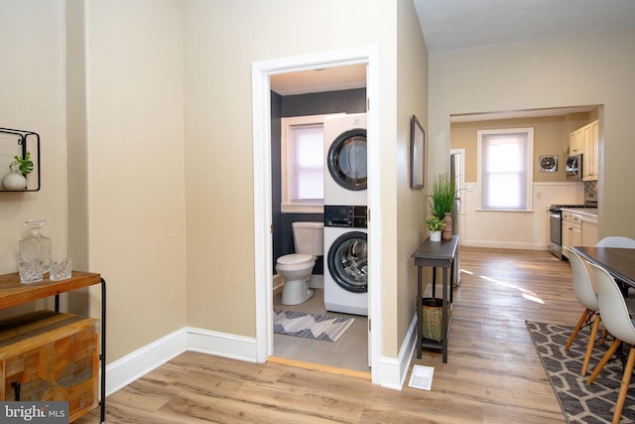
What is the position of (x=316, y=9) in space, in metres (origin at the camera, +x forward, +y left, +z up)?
(2.44, 0.01, 1.32)

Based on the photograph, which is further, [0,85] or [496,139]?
[496,139]

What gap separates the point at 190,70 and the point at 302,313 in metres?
2.42

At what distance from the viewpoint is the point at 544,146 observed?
746 cm

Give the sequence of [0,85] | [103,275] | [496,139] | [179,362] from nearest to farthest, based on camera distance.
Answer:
[0,85] < [103,275] < [179,362] < [496,139]

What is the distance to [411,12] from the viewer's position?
9.49 ft

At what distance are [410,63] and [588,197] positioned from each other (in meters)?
5.53

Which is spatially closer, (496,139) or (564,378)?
(564,378)

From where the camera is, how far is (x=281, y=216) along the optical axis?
479cm

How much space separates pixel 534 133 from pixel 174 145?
7312 millimetres

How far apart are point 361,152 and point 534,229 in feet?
18.6

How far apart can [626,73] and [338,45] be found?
10.4 feet

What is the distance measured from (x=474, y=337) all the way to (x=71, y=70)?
11.3 feet

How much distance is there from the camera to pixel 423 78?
372cm

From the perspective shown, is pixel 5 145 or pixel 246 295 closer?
pixel 5 145

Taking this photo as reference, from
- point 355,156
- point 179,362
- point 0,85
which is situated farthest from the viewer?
point 355,156

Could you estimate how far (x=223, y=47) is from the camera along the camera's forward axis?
267cm

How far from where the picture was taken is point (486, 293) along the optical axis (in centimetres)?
450

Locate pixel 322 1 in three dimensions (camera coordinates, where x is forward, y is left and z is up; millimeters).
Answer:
(2416, -35, 1363)

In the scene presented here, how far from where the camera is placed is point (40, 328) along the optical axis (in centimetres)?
174

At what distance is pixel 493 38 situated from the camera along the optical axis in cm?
382

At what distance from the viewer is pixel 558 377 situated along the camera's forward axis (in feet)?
7.94

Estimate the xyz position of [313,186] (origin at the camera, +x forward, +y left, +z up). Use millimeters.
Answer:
(4719, 56, 326)
